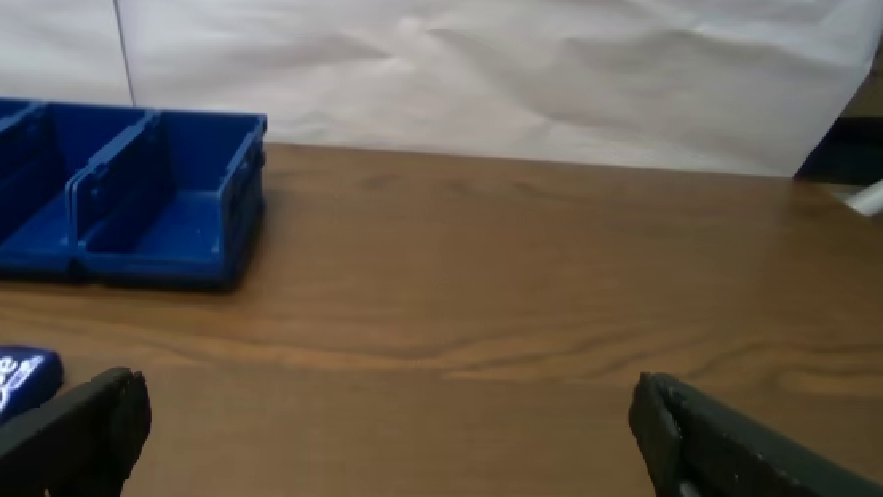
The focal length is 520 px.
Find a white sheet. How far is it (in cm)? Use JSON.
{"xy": [655, 43], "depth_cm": 56.1}
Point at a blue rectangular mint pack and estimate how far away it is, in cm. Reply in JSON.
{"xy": [11, 379], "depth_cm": 26.9}
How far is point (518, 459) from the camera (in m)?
0.280
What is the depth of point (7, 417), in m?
0.256
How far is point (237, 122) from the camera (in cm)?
46.3
